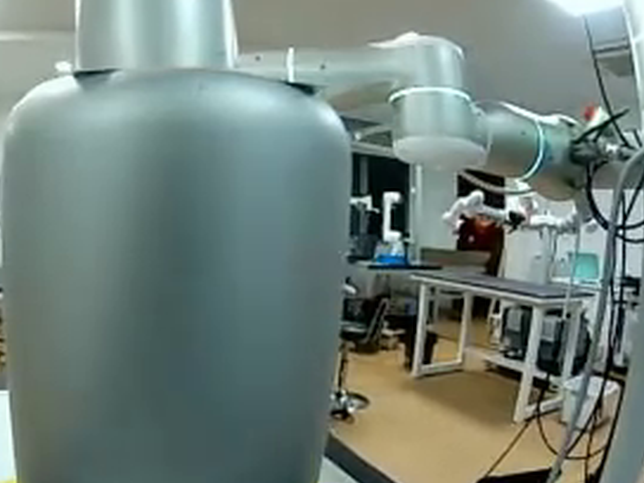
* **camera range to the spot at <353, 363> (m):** 3.94
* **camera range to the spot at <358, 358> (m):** 4.08
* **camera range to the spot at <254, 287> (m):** 0.07
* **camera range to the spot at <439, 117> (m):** 0.68
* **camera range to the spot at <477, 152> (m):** 0.72
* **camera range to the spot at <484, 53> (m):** 4.18
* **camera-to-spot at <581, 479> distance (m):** 2.01
